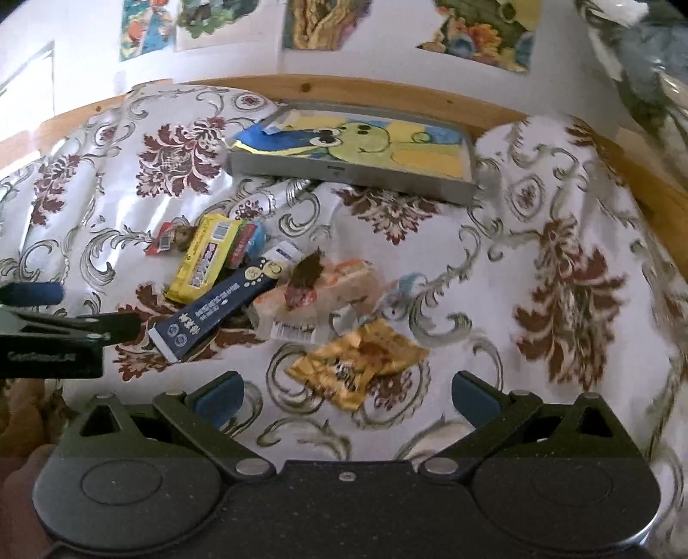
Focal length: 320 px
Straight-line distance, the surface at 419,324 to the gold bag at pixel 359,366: 83 mm.
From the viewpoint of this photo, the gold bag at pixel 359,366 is 242 mm away.
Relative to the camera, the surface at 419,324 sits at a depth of 295 mm.
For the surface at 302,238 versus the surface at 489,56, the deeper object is the surface at 489,56.
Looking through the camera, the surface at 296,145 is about 493 mm away.
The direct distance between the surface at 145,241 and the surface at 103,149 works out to 232 mm.
